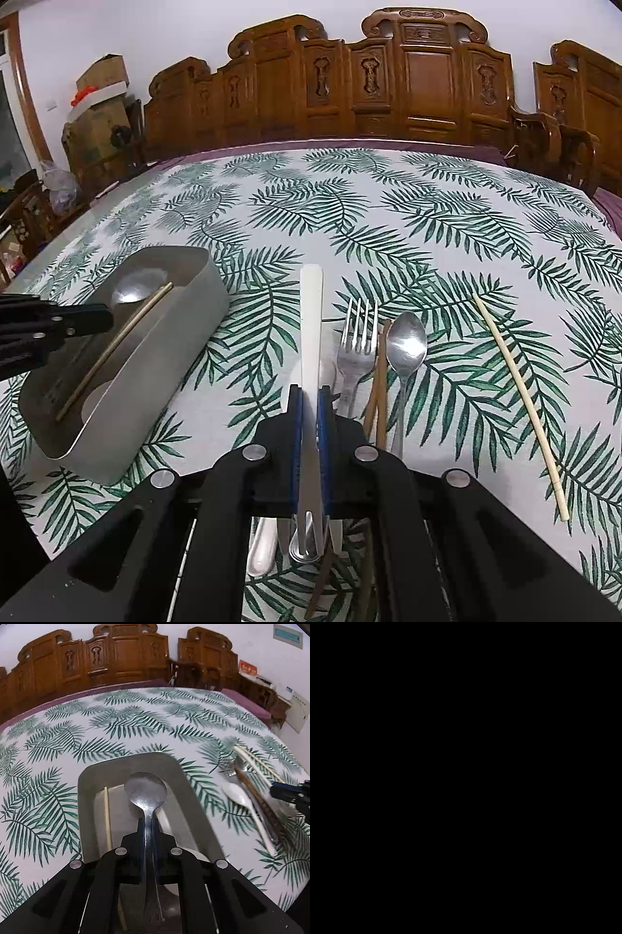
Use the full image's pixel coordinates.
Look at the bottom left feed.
Do you think point column 57, row 834 or point column 237, row 708 is closer to the camera? point column 57, row 834
Tell me whether point column 229, row 743 is closer to the camera than the grey tray at column 182, row 793. no
Need depth of point column 131, row 666 from the camera. A rough figure will do. about 0.92 m
From this vantage point, how far off is point column 61, row 749? A rough figure will do. about 0.27 m
Could you estimate how far point column 174, row 730 is from the camera? A rough figure will do. about 0.32 m
the depth at point column 245, row 790? A rough figure will do. about 0.23 m
what's the real distance the grey tray at column 182, row 793 to point column 57, row 834
A rough figure will do. about 0.18 m
